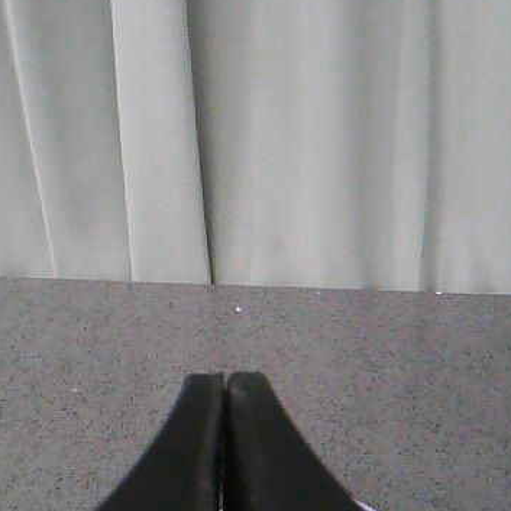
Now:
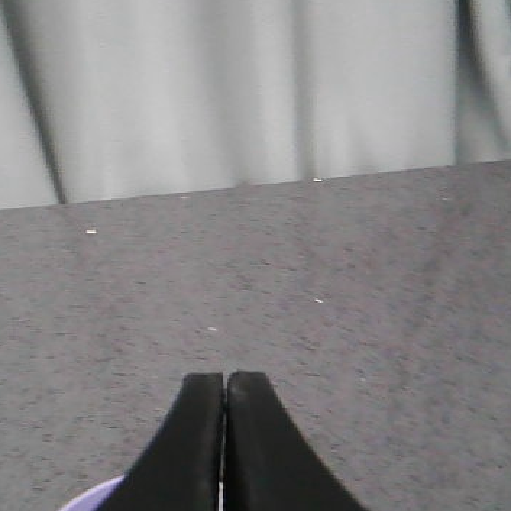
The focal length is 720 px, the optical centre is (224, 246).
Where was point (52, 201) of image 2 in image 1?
[206, 281]
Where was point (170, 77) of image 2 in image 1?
[324, 189]
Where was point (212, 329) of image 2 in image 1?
[343, 400]
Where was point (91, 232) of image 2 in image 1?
[238, 309]
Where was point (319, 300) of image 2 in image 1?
[440, 390]
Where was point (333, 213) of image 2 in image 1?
[454, 322]
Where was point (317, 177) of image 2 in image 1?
[439, 291]
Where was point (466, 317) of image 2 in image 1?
out of view
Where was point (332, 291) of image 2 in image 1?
[452, 385]
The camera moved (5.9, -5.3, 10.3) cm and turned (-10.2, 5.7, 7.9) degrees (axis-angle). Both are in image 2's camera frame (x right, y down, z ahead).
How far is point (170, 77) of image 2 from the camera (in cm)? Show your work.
Same point in image 1: (324, 189)
Lens distortion: small
Corrected for the turn = (324, 189) rotated by (10.2, -5.7, -7.9) degrees = (236, 49)
Parallax in x = 236 − 170 = 66 px
Pixels from centre = 236 − 224 = 12 px
Depth = (focal length × move right − pixels from centre × move ahead) / parallax = (720 × 5.9 − 12 × 10.3) / 66 = (4248 − 123.6) / 66 = 4124.4 / 66 = 62.5 cm
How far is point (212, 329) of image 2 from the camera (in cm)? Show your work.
Same point in image 1: (343, 400)
Lens distortion: small
Corrected for the turn = (343, 400) rotated by (10.2, -5.7, -7.9) degrees = (279, 257)
Parallax in y = 257 − 329 = -72 px
Pixels from centre = 257 − 246 = 11 px
Depth = (focal length × move down − pixels from centre × move ahead) / parallax = (720 × (-5.3) − 11 × 10.3) / (-72) = (-3816 − 113.3) / (-72) = -3929.3 / (-72) = 54.6 cm
